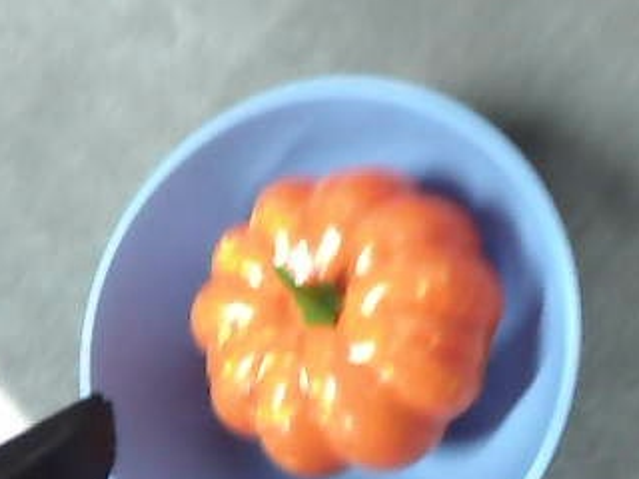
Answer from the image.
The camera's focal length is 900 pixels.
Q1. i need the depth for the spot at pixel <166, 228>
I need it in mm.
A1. 266 mm.

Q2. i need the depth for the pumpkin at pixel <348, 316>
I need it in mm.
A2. 221 mm.

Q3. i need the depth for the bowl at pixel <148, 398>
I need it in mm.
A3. 262 mm.

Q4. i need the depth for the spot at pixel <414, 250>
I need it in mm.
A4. 220 mm.

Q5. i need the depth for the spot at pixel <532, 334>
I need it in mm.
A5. 246 mm.

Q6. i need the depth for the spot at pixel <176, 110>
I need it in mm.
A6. 332 mm.

